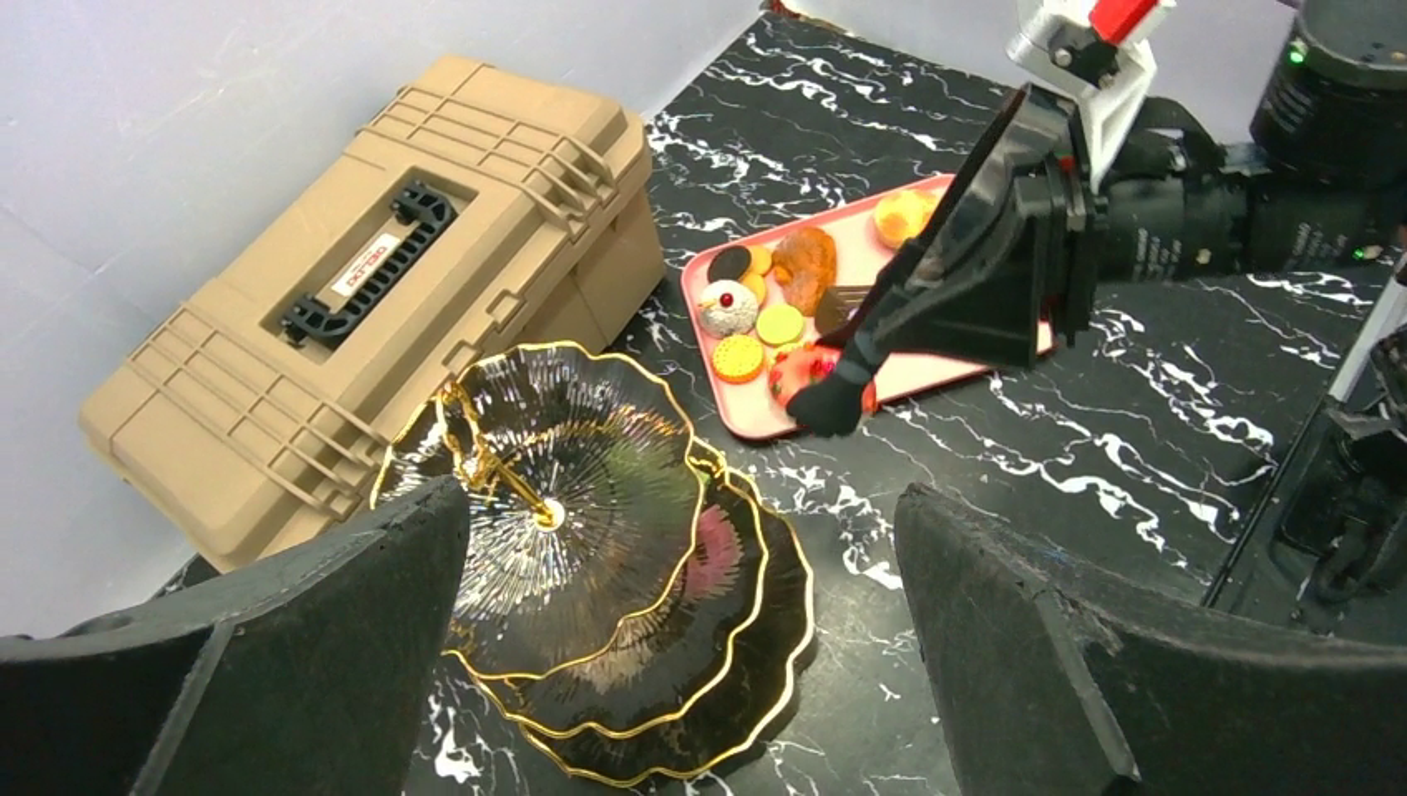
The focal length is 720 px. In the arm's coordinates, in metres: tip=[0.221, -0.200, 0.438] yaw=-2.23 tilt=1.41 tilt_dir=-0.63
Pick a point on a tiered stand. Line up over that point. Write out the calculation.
Tiered stand: pixel (598, 498)
Spot straight below the gripper: (794, 724)
Error right in the image ≈ -0.078 m
Error up in the image ≈ 0.081 m
Image right, in the arm's axes = (cos(yaw), sin(yaw)) = (cos(-2.23), sin(-2.23)) = (-0.612, -0.790)
Image up, in the arm's axes = (-sin(yaw), cos(yaw)) = (0.790, -0.612)
Move = error right × image right + error up × image up = -0.078 × (-0.612, -0.790) + 0.081 × (0.790, -0.612) = (0.112, 0.012) m
New position = tip + move = (0.221, -0.200) + (0.112, 0.012) = (0.333, -0.188) m
Distance to move = √(0.112² + 0.012²) = 0.113 m
Already lined up (within 0.02 m)? 0.113 ≥ 0.02, so no
